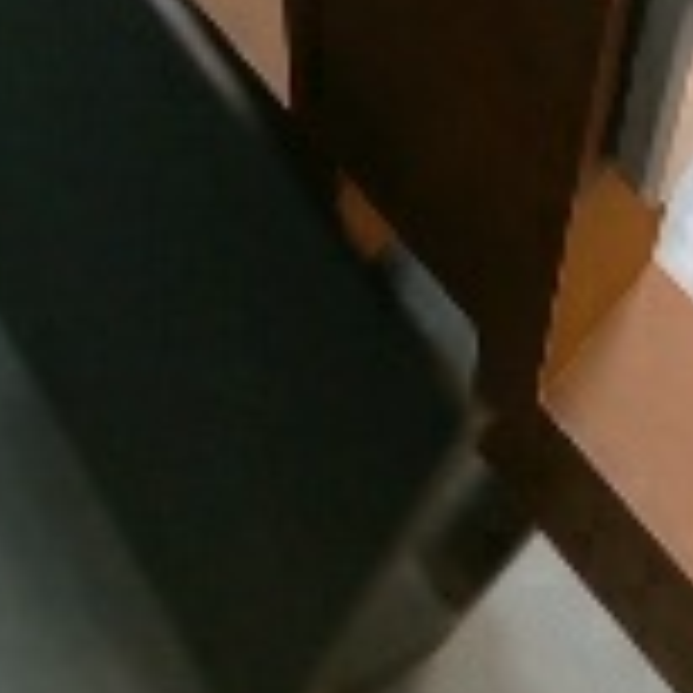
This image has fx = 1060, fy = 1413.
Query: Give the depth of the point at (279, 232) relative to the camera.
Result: Around 6 inches.
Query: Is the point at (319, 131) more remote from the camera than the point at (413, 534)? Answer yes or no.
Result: yes
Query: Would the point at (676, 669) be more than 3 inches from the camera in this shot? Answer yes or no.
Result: yes
